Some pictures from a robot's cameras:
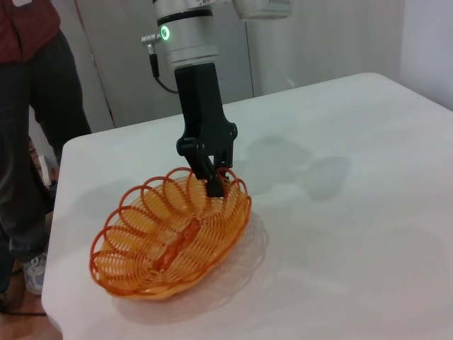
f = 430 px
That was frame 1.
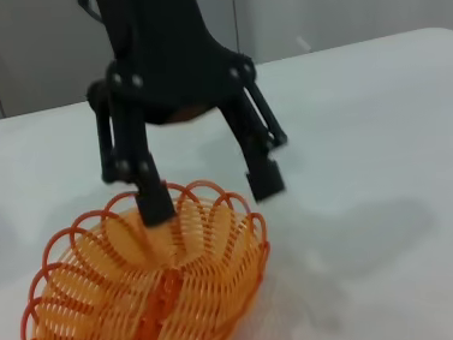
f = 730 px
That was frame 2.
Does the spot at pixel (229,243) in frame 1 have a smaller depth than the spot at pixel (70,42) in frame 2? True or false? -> true
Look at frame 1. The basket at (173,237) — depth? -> around 18.2 in
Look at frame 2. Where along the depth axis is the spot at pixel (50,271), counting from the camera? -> around 19.1 in
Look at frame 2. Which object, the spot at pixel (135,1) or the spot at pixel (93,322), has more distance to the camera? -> the spot at pixel (93,322)
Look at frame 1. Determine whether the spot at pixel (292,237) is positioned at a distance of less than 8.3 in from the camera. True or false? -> false
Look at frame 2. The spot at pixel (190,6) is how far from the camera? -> around 15.8 in
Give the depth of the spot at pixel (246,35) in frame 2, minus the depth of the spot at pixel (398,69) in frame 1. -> 37.3 in
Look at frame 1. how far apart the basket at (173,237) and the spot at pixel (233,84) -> around 59.4 in
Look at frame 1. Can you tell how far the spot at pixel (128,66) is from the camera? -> around 72.6 in
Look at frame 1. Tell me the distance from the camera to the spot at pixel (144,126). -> around 29.7 in
